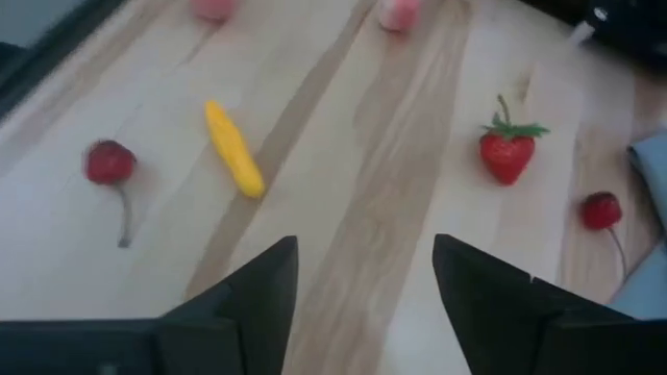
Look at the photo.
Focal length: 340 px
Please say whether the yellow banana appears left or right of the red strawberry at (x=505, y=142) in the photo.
Left

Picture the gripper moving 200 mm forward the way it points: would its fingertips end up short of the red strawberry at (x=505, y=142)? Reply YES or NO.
NO

